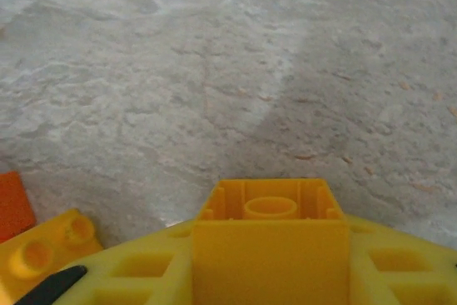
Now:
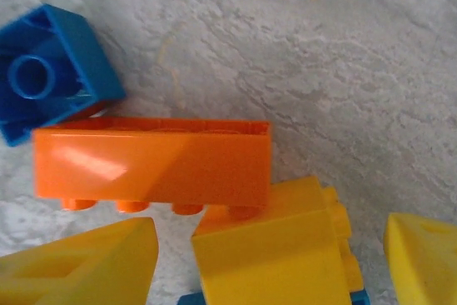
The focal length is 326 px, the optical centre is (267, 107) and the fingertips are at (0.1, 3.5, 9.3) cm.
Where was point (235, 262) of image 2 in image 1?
out of view
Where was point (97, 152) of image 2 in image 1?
out of view
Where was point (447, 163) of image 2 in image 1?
[193, 146]
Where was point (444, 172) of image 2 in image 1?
[194, 156]
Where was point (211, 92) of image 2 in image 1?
out of view
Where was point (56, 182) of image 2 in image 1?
out of view
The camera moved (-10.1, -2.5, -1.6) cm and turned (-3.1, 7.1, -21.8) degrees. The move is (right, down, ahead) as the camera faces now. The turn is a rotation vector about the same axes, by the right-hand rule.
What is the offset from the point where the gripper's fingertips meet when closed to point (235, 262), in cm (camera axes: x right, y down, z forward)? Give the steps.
Same point in image 1: out of view, so can't triangulate
Estimated depth: about 8.7 cm
Right of the camera = (x - centre x) * depth / focal length = (235 - 267) * 8.7 / 326 = -0.9 cm
Down from the camera = (y - centre y) * depth / focal length = (262 - 107) * 8.7 / 326 = 4.1 cm
From the fingertips = (right, down, depth) - fingertips = (-0.9, 4.1, 8.7) - (0.1, 3.5, 9.3) = (-1.0, 0.6, -0.6) cm
Between the fingers? yes
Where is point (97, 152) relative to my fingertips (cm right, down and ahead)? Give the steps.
Same point in image 1: out of view, so can't triangulate
Estimated depth: about 8.6 cm
Right of the camera = (x - centre x) * depth / focal length = (97 - 267) * 8.6 / 326 = -4.5 cm
Down from the camera = (y - centre y) * depth / focal length = (152 - 107) * 8.6 / 326 = 1.2 cm
From the fingertips = (right, down, depth) - fingertips = (-4.5, 1.2, 8.6) - (0.1, 3.5, 9.3) = (-4.6, -2.3, -0.7) cm
Between the fingers? no
